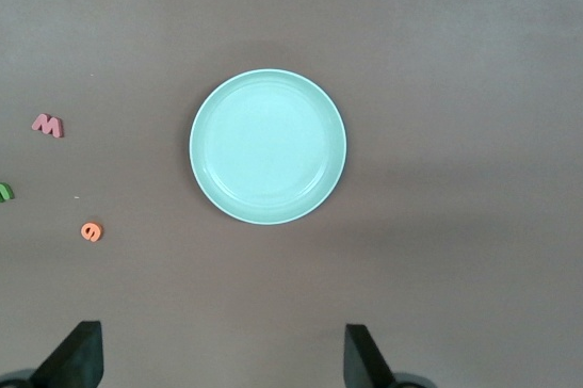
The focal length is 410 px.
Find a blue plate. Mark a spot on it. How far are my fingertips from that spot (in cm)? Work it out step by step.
Where the fingertips would meet: at (227, 333), depth: about 16.4 cm
Blue plate: at (266, 135), depth: about 53.8 cm
Forward = object depth - fingertip depth = 53.8 - 16.4 = 37.4 cm
Right of the fingertips: about 2.7 cm
Down from the fingertips: about -12.1 cm
Distance = sqrt(forward^2 + right^2 + down^2) = sqrt(37.4^2 + 2.7^2 + (-12.1)^2) = 39.4 cm
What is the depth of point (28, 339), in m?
0.603
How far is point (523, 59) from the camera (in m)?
0.530
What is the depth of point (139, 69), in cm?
51.8
